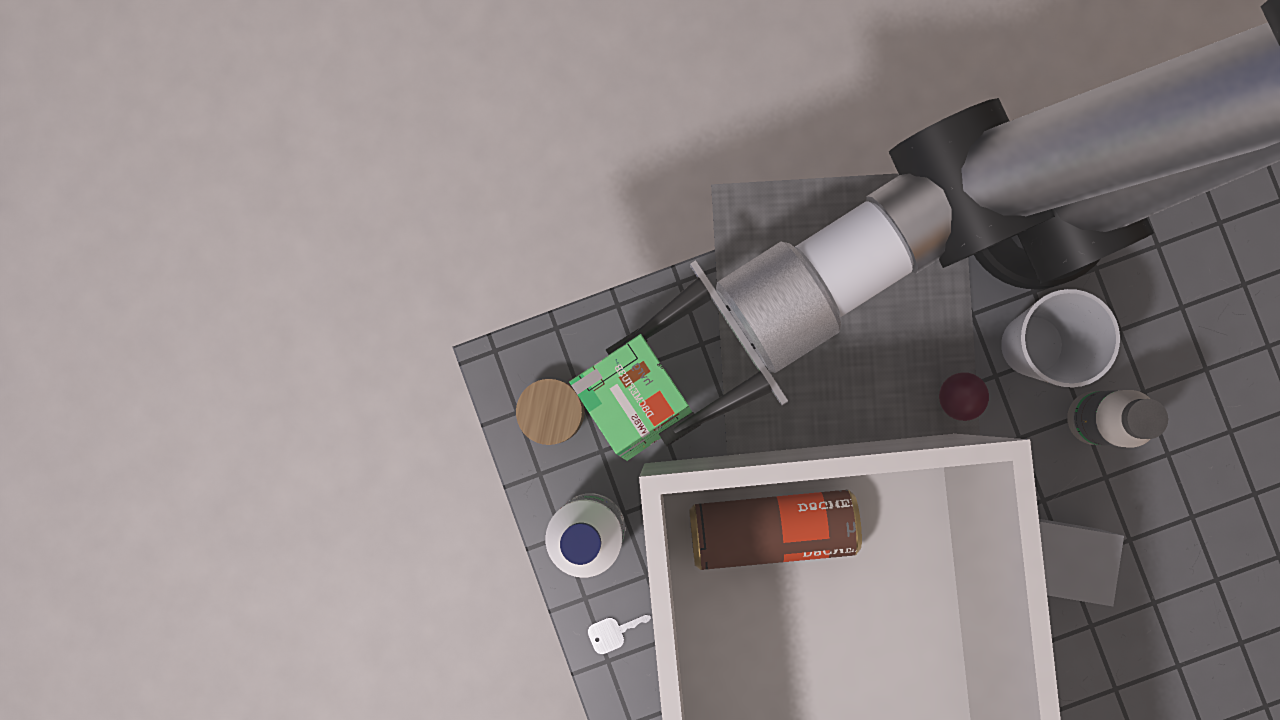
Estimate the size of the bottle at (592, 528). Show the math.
Real size ≈ 6.7 cm
Edges: (556, 565), (616, 505)
Apparent size = √((616 − 556)² + (565 − 505)²) = 85 px
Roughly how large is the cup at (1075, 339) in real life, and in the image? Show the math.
Real size ≈ 8.2 cm
Edges: (1013, 320), (1117, 353)
Apparent size = √((1117 − 1013)² + (353 − 320)²) = 109 px
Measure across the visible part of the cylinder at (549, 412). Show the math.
Real size ≈ 5.3 cm
Edges: (531, 385), (567, 439)
Apparent size = √((567 − 531)² + (439 − 385)²) = 65 px
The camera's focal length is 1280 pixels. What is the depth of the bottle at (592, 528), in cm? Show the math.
Depth = focal length × real size / apparent size = 1280 × 6.7 / 85 = 100.9 cm
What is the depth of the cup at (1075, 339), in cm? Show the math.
Depth = focal length × real size / apparent size = 1280 × 8.2 / 109 = 96.3 cm
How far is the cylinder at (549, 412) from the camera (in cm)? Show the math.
Depth = focal length × real size / apparent size = 1280 × 5.3 / 65 = 104.4 cm
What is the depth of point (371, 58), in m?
1.700
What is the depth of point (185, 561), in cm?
167.8
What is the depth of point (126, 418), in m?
1.687
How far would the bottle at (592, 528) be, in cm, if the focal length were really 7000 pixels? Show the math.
Depth = focal length × real size / apparent size = 7000 × 6.7 / 85 = 551.8 cm
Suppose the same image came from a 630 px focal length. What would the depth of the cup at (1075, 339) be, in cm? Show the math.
Depth = focal length × real size / apparent size = 630 × 8.2 / 109 = 47.4 cm
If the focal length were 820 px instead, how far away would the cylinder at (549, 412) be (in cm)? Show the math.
Depth = focal length × real size / apparent size = 820 × 5.3 / 65 = 66.9 cm
